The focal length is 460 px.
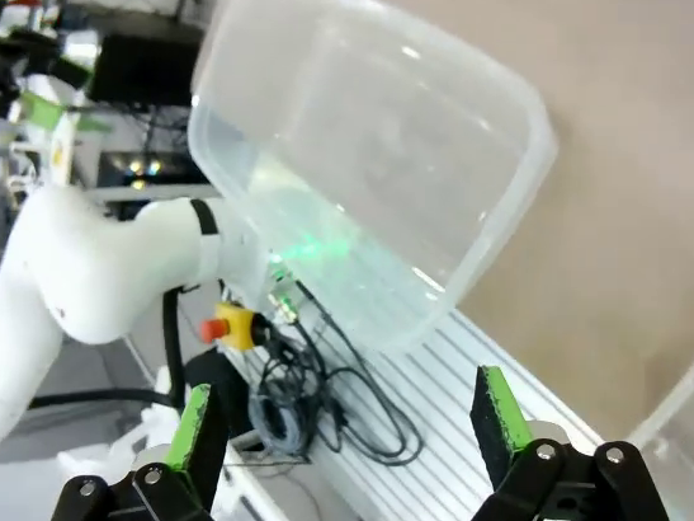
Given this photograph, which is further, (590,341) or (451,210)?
(451,210)

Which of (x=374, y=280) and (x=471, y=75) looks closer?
(x=471, y=75)

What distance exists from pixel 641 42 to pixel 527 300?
21.5cm

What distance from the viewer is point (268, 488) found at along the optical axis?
2.486 feet

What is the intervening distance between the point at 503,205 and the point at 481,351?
1.044ft

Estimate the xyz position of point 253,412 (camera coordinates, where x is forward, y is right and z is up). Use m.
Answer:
(0.774, -0.166, -0.268)

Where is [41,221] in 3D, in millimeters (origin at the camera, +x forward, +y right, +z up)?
(423, -331, 45)

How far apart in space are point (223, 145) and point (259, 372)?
18.21 inches

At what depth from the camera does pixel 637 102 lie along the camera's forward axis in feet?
0.860

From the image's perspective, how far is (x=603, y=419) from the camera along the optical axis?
0.301 metres

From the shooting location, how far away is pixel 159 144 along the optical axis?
2.330 meters

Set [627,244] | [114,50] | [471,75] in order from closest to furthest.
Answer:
[627,244], [471,75], [114,50]

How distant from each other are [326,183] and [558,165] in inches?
9.27

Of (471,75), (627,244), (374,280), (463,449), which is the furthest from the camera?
(463,449)

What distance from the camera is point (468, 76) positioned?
0.348 metres

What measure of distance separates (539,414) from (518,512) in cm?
46.3

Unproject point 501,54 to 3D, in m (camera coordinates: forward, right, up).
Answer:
(0.326, 0.123, 0.163)

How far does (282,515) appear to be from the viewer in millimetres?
694

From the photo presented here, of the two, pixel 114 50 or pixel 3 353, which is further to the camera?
pixel 114 50

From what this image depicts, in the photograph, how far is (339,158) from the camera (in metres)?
0.451

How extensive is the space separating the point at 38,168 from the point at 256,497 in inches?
59.45

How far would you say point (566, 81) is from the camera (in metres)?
0.295

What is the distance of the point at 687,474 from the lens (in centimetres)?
25.1
